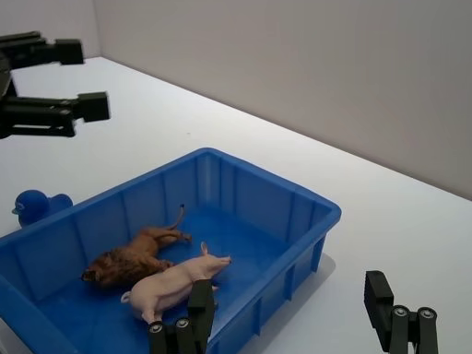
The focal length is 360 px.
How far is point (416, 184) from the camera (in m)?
0.53
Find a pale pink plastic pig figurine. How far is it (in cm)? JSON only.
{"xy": [160, 291], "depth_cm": 29.0}
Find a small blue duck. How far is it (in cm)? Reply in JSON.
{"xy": [33, 206], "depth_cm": 35.0}
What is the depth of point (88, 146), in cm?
52.1
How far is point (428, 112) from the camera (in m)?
0.50
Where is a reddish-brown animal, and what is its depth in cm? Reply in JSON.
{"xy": [121, 266], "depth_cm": 30.9}
